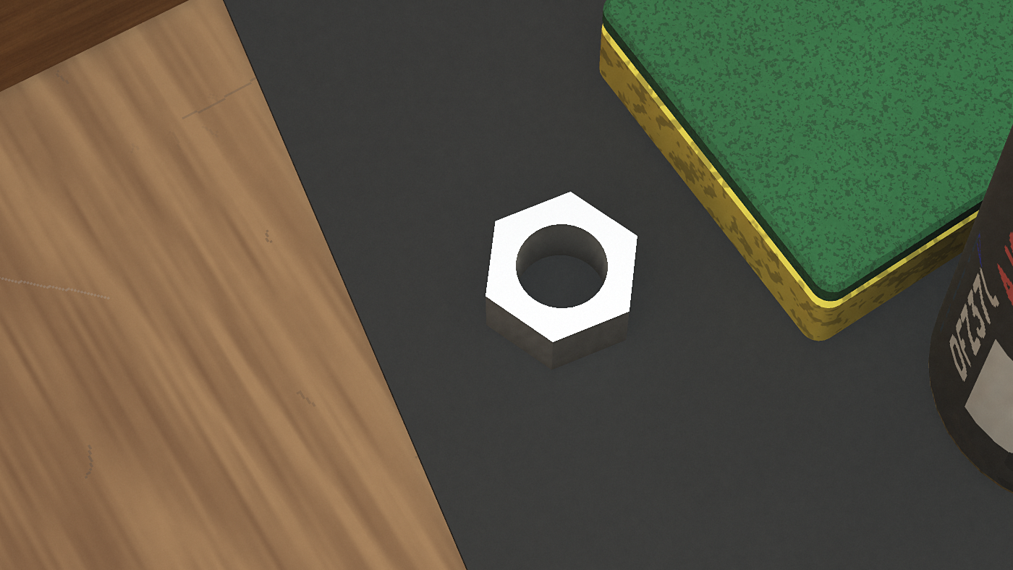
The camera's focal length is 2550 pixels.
<question>Judge whether the spot at (352,546) lies more than 8 inches away from the camera.</question>
<answer>yes</answer>
<question>Judge whether the nut seen at (568,237) lies more than 13 inches away from the camera.</question>
<answer>yes</answer>
<question>Judge whether the spot at (1005,354) lies more than 35 inches away from the camera.</question>
<answer>no</answer>
<question>Judge whether the spot at (880,237) lies more than 8 inches away from the camera.</question>
<answer>yes</answer>
<question>Judge whether the spot at (51,68) lies more than 7.9 inches away from the camera.</question>
<answer>yes</answer>
<question>Judge whether the spot at (823,304) lies more than 10 inches away from the camera.</question>
<answer>yes</answer>
<question>depth of the spot at (660,270)
I need it in inches.</question>
<answer>18.5</answer>
